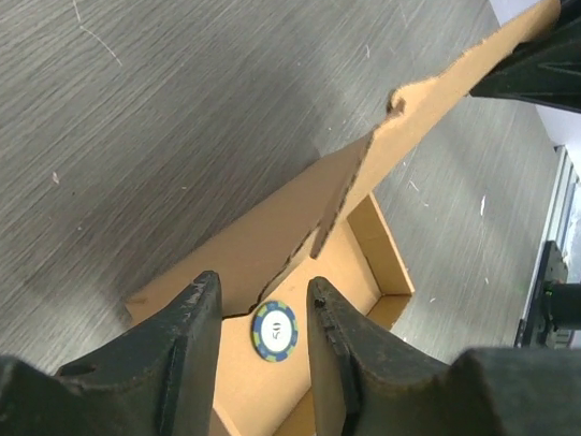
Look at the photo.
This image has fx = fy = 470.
Question: Checking: how far is the surface at (72, 272) from the surface at (235, 20)?
A: 28.9 inches
B: 15.5 inches
C: 8.3 inches
Answer: C: 8.3 inches

Question: Compare the depth of the surface at (72, 272) and the surface at (111, 367). Which is farther?
A: the surface at (111, 367)
B: the surface at (72, 272)
Answer: B: the surface at (72, 272)

Question: whether the surface at (80, 328) is farther from the viewer than the surface at (368, 5)
A: Yes
B: No
Answer: B: No

Question: Looking at this photo, would you say the surface at (235, 20) is nearer to the camera than the surface at (525, 272)?
A: No
B: Yes
Answer: B: Yes

Question: Report the depth value at the surface at (57, 321).
A: 8.8 inches
B: 12.6 inches
Answer: A: 8.8 inches

